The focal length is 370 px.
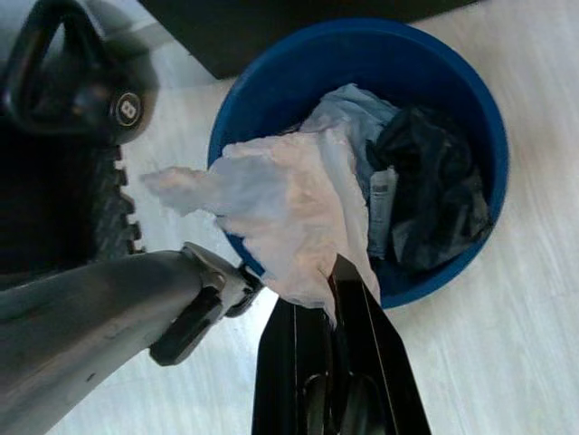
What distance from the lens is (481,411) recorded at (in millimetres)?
559

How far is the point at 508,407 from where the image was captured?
552 millimetres

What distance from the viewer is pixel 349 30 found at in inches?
14.77

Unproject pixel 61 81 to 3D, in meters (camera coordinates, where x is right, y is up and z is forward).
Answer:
(-0.338, 0.195, 0.541)

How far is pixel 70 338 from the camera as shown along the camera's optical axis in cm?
18.7

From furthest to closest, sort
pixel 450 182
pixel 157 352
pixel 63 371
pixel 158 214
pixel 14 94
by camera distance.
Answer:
1. pixel 158 214
2. pixel 14 94
3. pixel 450 182
4. pixel 157 352
5. pixel 63 371

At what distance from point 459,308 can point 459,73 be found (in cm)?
36.8

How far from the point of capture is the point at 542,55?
57.1cm

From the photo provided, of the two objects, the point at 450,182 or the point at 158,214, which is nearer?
the point at 450,182

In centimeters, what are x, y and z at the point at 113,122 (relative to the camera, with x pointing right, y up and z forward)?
(-29.7, 15.2, 61.5)

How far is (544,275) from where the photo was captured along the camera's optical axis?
555 mm

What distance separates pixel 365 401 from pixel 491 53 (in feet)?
2.192

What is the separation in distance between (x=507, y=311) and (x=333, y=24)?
1.585 ft

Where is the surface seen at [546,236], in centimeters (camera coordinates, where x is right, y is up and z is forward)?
(38.8, -3.6, 55.8)

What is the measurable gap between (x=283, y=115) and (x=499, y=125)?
0.250 metres

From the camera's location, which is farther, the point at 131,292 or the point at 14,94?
the point at 14,94

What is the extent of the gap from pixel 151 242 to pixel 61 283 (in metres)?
0.503

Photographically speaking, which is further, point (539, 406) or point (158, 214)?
point (158, 214)

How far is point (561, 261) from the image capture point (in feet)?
1.809

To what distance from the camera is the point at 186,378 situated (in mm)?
661

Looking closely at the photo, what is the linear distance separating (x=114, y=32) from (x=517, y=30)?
658 mm

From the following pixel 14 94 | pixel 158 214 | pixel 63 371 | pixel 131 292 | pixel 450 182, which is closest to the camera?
pixel 63 371

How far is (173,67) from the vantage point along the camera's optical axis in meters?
0.695
